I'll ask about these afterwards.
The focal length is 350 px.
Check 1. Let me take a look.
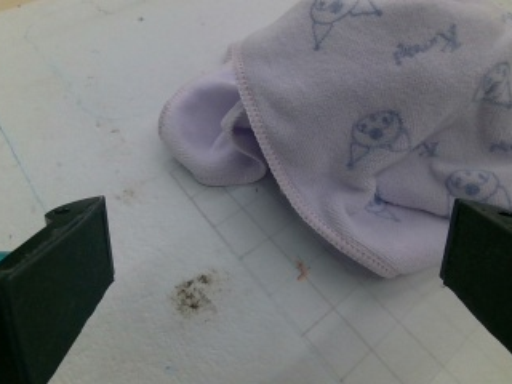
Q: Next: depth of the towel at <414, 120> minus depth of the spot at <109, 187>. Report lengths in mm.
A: about -51 millimetres
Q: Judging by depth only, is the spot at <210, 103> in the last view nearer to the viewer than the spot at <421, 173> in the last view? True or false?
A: false
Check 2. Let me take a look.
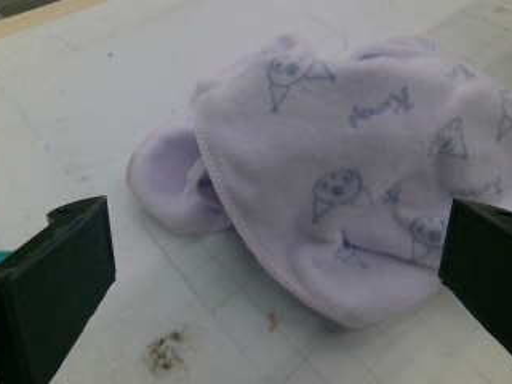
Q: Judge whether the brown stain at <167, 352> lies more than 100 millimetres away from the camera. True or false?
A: true
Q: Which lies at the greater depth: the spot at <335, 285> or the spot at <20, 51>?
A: the spot at <20, 51>
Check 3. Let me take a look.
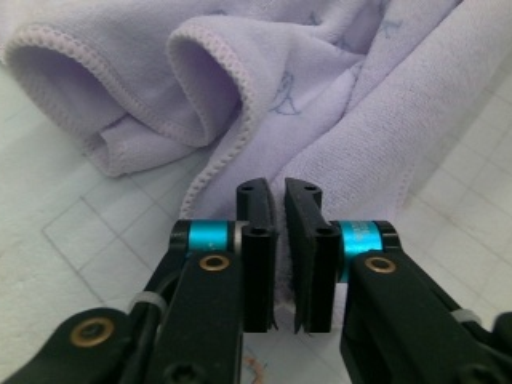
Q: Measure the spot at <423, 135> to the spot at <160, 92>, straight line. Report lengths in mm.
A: about 97 millimetres
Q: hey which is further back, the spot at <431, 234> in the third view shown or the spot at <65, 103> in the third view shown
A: the spot at <431, 234> in the third view shown
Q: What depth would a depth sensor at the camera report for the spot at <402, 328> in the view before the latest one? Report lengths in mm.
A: about 178 millimetres
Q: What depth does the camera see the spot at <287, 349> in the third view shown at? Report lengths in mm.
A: about 122 millimetres
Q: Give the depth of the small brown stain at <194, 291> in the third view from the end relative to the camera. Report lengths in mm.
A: about 168 millimetres
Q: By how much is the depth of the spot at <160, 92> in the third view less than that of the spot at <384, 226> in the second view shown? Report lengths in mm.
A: 45 millimetres
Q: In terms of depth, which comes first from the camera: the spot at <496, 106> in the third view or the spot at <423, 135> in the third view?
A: the spot at <423, 135> in the third view
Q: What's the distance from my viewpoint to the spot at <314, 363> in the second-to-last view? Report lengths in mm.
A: about 167 millimetres
